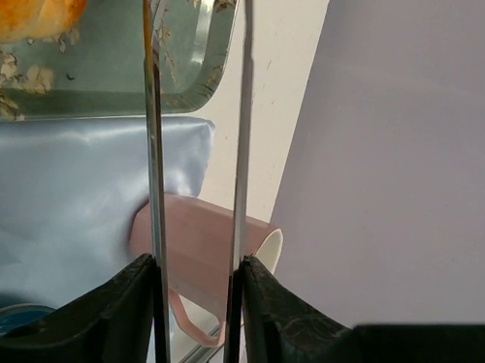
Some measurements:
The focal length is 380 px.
Q: In a vertically flipped version of this photo, is the bread near (2,14) on the right or left?
A: Left
Q: Suppose the image is cut down the middle and the two halves trade places. Would the bread near (2,14) then sit in the right-hand half?
A: Yes
